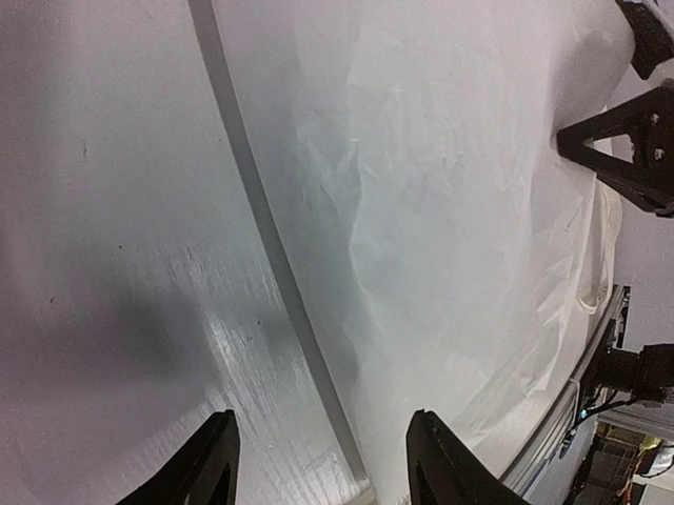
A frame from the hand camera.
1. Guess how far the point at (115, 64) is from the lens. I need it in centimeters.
Maybe 8.0 cm.
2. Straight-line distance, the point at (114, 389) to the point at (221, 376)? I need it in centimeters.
roughly 3.5 cm
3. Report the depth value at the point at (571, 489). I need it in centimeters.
58.2 cm, roughly.
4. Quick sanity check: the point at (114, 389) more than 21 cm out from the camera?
No
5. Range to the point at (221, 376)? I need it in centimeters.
I'd say 10.8 cm.
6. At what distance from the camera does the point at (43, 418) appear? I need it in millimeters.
Looks like 73 mm.
